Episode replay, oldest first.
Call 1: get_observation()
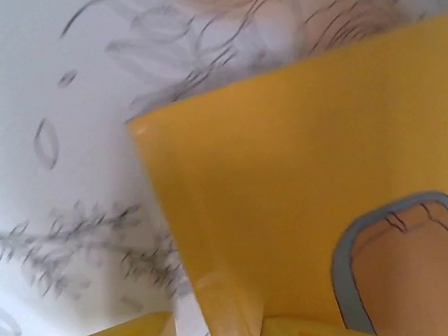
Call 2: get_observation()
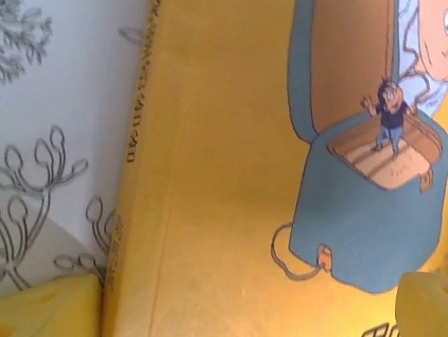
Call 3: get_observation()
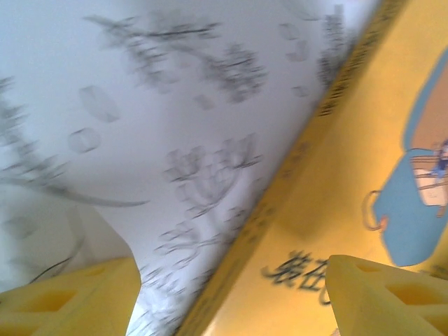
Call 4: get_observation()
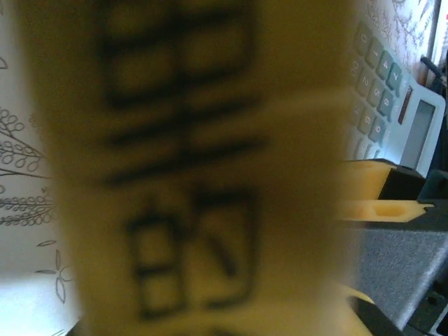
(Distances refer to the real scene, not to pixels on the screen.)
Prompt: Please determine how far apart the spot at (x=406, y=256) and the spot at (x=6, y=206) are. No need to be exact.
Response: 12 centimeters.

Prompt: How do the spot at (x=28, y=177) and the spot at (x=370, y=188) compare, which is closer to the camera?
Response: The spot at (x=28, y=177).

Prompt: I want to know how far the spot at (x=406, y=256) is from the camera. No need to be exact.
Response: 8 centimeters.

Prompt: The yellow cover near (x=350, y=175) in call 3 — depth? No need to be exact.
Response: 10 centimeters.

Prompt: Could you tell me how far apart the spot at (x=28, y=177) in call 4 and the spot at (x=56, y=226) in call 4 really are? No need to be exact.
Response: 2 centimeters.

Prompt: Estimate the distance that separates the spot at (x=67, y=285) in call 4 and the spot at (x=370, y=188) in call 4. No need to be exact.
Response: 15 centimeters.

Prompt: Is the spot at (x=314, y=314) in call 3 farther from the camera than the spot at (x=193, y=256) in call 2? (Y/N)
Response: Y.

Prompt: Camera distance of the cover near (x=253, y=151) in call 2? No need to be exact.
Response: 9 centimeters.

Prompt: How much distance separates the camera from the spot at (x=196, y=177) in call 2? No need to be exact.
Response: 9 centimeters.

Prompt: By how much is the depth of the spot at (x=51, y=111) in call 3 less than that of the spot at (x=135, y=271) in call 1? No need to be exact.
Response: 2 centimeters.

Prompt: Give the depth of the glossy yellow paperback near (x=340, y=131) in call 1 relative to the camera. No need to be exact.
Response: 9 centimeters.

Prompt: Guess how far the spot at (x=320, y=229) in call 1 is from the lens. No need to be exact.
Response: 9 centimeters.

